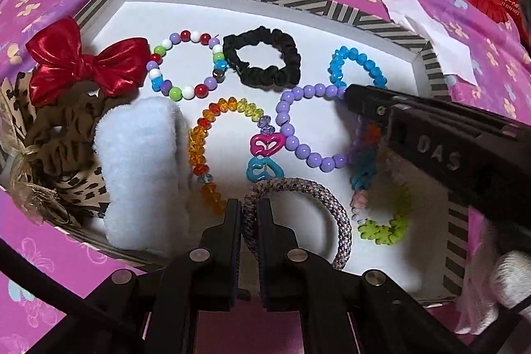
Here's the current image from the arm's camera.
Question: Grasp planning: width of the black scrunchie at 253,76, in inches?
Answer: A gripper closing on the black scrunchie at 253,76 needs an opening of about 2.3 inches.

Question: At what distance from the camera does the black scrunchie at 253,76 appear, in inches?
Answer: The black scrunchie at 253,76 has a depth from the camera of 7.0 inches.

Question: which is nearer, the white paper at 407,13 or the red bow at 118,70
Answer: Checking the white paper at 407,13 against the red bow at 118,70, the one with less depth is the red bow.

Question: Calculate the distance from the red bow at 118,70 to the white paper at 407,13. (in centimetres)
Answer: Straight-line distance, the red bow at 118,70 to the white paper at 407,13: 33.0 centimetres.

